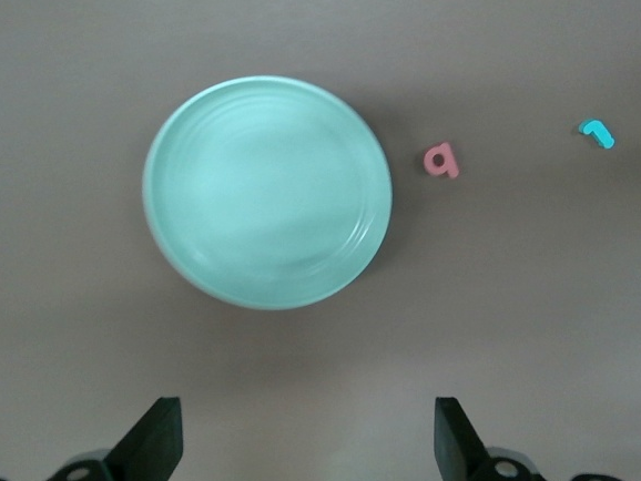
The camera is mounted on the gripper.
object width the green plate near 267,192 = 197 millimeters
the green plate near 267,192 depth estimate = 363 millimeters
